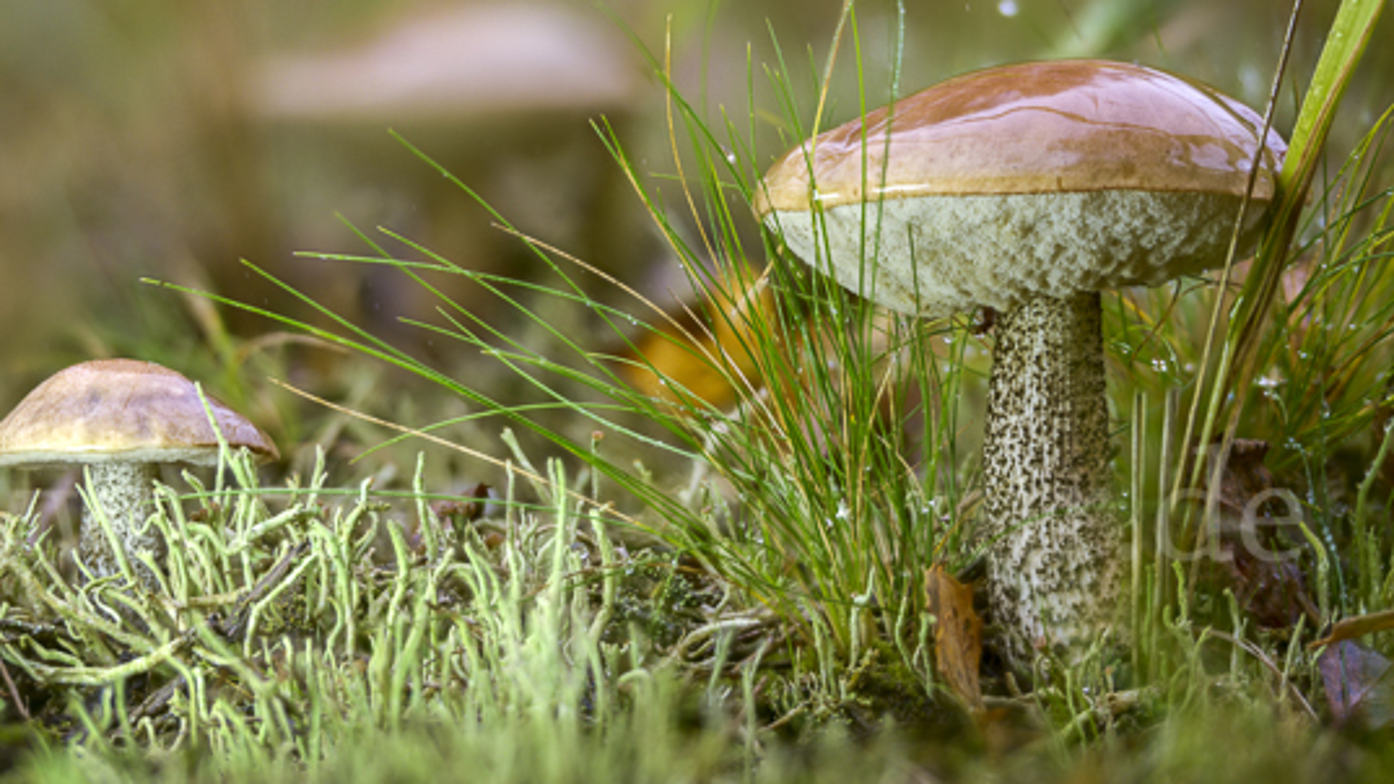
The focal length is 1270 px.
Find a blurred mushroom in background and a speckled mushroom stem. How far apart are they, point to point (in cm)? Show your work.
Blurred mushroom in background: at (465, 123), depth ~ 26.3 cm
Speckled mushroom stem: at (1050, 478), depth ~ 17.9 cm
Gap across the image ~ 11.1 cm
Depth gap = 26.3 - 17.9 = 8.4 cm
Distance = sqrt(gap across the image**2 + depth gap**2) = sqrt(11.1**2 + 8.4**2) = 13.9 cm
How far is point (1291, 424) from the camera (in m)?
0.191
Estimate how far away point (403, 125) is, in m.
0.264
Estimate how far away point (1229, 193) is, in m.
0.151
